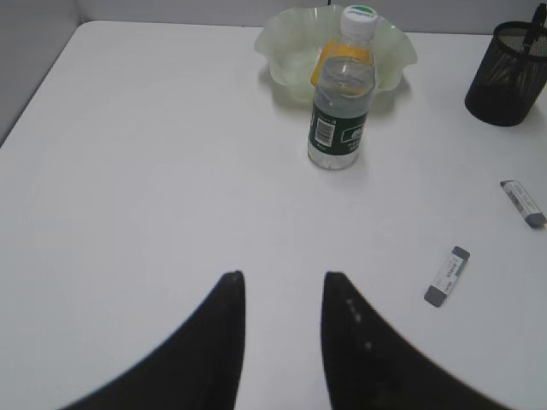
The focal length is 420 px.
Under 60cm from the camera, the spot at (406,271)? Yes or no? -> yes
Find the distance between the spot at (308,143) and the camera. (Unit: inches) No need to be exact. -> 19in
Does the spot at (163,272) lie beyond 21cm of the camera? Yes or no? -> yes
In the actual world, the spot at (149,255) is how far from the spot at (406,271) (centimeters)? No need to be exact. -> 24cm
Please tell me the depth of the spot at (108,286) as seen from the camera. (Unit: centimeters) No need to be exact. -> 37cm
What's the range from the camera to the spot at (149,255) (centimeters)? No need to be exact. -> 40cm
